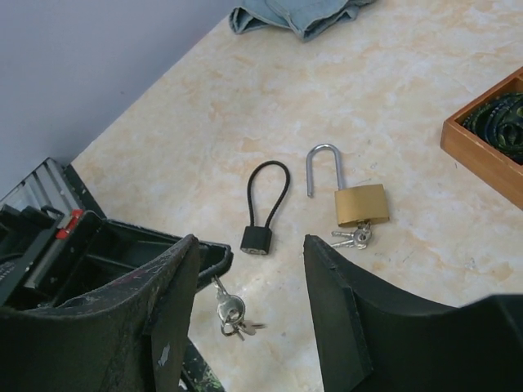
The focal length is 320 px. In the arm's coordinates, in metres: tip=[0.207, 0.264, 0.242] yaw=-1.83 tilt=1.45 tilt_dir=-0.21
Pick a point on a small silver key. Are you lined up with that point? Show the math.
Small silver key: at (358, 238)
Going straight down, the gripper lands at: (331, 331)
Offset right in the image ≈ 0.042 m
Offset up in the image ≈ 0.092 m
Image right, in the arm's axes = (cos(yaw), sin(yaw)) = (cos(-1.83), sin(-1.83)) = (-0.256, -0.967)
Image up, in the arm's axes = (-sin(yaw), cos(yaw)) = (0.967, -0.256)
Move = offset right · image right + offset up · image up = 0.042 · (-0.256, -0.967) + 0.092 · (0.967, -0.256) = (0.078, -0.064) m
Target = tip + move = (0.207, 0.264) + (0.078, -0.064) = (0.285, 0.200) m
Length of the move = √(0.078² + (-0.064)²) = 0.101 m
Lined up (within 0.02 m)? 0.101 ≥ 0.02, so no
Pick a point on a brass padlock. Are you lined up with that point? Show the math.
Brass padlock: at (362, 203)
Going straight down, the gripper lands at: (331, 331)
Offset right in the image ≈ 0.053 m
Offset up in the image ≈ 0.130 m
Image right, in the arm's axes = (cos(yaw), sin(yaw)) = (cos(-1.83), sin(-1.83)) = (-0.256, -0.967)
Image up, in the arm's axes = (-sin(yaw), cos(yaw)) = (0.967, -0.256)
Move = offset right · image right + offset up · image up = 0.053 · (-0.256, -0.967) + 0.130 · (0.967, -0.256) = (0.112, -0.085) m
Target = tip + move = (0.207, 0.264) + (0.112, -0.085) = (0.319, 0.179) m
Length of the move = √(0.112² + (-0.085)²) = 0.141 m
Lined up (within 0.02 m)? 0.141 ≥ 0.02, so no
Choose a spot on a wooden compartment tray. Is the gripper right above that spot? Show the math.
Wooden compartment tray: at (494, 167)
Going straight down, the gripper lands at: (331, 331)
Offset right in the image ≈ 0.186 m
Offset up in the image ≈ 0.135 m
Image right, in the arm's axes = (cos(yaw), sin(yaw)) = (cos(-1.83), sin(-1.83)) = (-0.256, -0.967)
Image up, in the arm's axes = (-sin(yaw), cos(yaw)) = (0.967, -0.256)
Move = offset right · image right + offset up · image up = 0.186 · (-0.256, -0.967) + 0.135 · (0.967, -0.256) = (0.083, -0.214) m
Target = tip + move = (0.207, 0.264) + (0.083, -0.214) = (0.290, 0.050) m
Length of the move = √(0.083² + (-0.214)²) = 0.230 m
Lined up (within 0.02 m)? 0.230 ≥ 0.02, so no
